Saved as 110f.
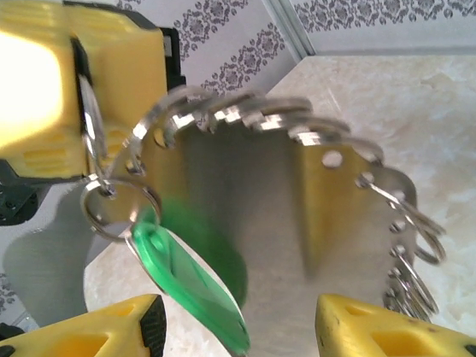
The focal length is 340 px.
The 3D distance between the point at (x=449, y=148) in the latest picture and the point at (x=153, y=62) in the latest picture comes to 0.395 meters.
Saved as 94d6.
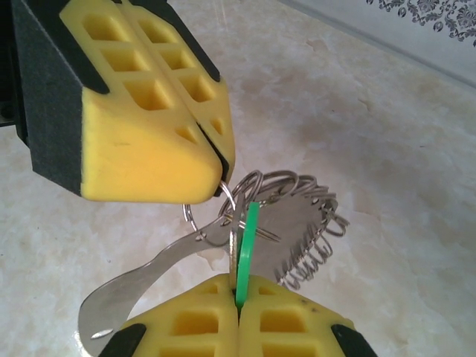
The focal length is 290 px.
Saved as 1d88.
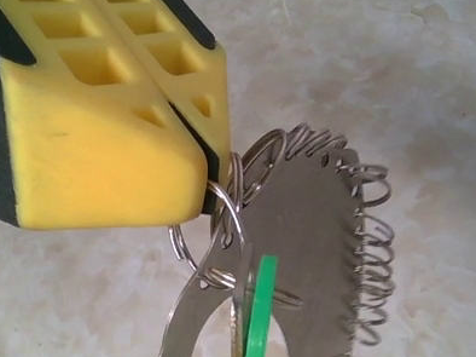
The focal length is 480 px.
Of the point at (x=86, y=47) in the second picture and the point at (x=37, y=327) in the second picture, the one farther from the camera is the point at (x=37, y=327) in the second picture.
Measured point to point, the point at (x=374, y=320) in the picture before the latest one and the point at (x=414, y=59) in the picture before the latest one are 0.409 meters apart.
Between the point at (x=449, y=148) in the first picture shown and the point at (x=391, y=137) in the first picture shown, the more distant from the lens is the point at (x=391, y=137) in the first picture shown.
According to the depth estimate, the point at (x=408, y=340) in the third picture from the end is 0.070 meters from the camera.
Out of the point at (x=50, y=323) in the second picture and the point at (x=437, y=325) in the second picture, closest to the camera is the point at (x=437, y=325) in the second picture.
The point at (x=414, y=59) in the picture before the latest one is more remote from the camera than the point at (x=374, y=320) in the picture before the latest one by 0.173 meters.
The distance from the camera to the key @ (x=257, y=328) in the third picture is 0.069 meters.
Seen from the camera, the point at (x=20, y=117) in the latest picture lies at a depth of 0.082 meters.
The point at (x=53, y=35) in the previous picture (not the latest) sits 0.067 meters from the camera.
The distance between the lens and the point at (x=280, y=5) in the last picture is 0.619 meters.
